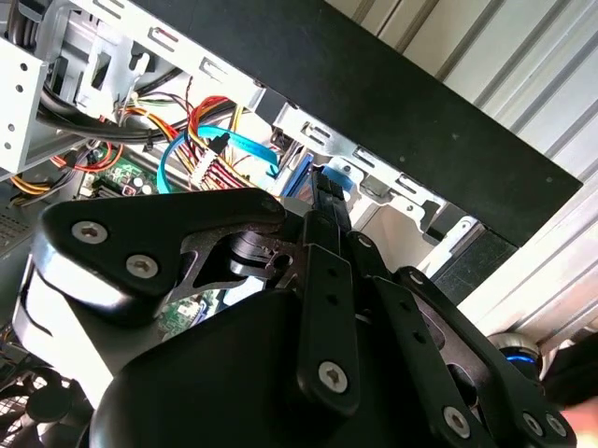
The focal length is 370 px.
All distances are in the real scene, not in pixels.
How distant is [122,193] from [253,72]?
25.1 centimetres

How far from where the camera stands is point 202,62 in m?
0.14

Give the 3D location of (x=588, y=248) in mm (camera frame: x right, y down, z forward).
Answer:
(282, 26, 355)

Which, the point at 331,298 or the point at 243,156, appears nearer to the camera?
the point at 331,298

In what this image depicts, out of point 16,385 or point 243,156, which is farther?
point 16,385

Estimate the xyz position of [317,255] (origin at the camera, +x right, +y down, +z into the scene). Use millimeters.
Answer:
(5, 9, 96)

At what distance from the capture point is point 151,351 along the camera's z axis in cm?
6.2

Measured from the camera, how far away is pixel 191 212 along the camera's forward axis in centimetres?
9.2

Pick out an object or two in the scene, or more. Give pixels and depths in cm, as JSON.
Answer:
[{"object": "blue rail", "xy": [299, 175], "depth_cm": 18.7}]

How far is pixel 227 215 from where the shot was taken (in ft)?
0.33

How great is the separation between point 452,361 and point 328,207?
0.07 metres

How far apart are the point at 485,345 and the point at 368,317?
3.5 cm

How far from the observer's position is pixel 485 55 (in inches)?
11.36

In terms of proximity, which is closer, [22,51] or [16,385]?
[22,51]

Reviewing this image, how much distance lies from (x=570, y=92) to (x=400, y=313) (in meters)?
0.31

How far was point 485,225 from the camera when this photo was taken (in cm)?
16.2

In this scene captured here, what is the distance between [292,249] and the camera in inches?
4.48

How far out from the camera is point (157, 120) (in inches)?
10.45
